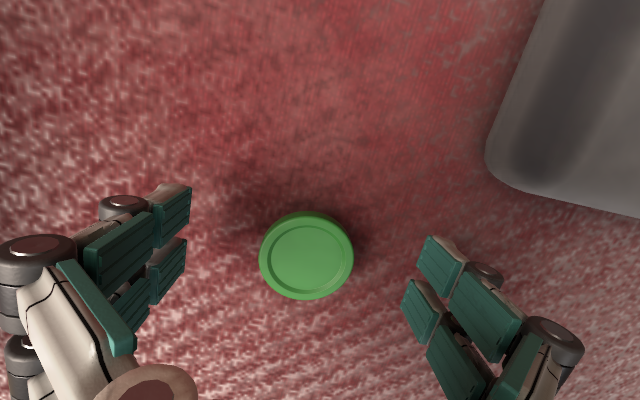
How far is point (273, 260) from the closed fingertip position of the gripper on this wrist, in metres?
0.023

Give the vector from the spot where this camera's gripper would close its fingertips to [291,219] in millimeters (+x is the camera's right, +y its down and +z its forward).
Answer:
(-8, -17, 2)

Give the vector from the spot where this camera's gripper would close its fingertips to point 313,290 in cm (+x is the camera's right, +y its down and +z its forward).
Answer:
(0.3, 2.6, 1.8)

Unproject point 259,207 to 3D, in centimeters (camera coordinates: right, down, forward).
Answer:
(-3.7, 0.5, 16.7)

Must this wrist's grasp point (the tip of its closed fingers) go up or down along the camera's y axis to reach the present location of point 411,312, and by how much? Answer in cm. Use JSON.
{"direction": "down", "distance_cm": 3.2}

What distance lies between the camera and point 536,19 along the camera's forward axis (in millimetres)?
143

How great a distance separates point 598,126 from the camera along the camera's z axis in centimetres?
11.2

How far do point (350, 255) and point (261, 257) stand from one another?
0.050m

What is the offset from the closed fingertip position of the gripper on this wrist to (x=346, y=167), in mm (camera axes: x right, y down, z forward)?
(23, -47, 16)

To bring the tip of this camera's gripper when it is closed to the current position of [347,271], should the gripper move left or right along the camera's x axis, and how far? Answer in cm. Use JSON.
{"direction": "right", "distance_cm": 2.3}

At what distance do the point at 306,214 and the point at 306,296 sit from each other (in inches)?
2.01

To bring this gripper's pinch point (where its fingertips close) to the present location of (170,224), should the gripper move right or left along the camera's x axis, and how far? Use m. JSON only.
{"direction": "left", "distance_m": 0.054}

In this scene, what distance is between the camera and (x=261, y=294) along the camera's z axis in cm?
18.7

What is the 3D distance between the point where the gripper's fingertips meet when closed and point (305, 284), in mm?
28

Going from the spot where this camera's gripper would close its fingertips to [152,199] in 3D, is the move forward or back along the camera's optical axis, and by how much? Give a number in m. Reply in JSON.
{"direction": "back", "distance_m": 0.039}

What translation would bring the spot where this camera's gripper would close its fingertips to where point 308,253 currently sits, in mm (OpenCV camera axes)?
(1, 3, 10)

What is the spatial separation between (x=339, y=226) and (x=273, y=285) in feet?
0.170

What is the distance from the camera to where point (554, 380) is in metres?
0.074

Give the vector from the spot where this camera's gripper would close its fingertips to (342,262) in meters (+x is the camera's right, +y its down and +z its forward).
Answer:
(0.020, 0.008, 0.013)

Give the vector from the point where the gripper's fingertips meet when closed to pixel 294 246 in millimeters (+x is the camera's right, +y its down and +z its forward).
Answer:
(-7, -2, 8)
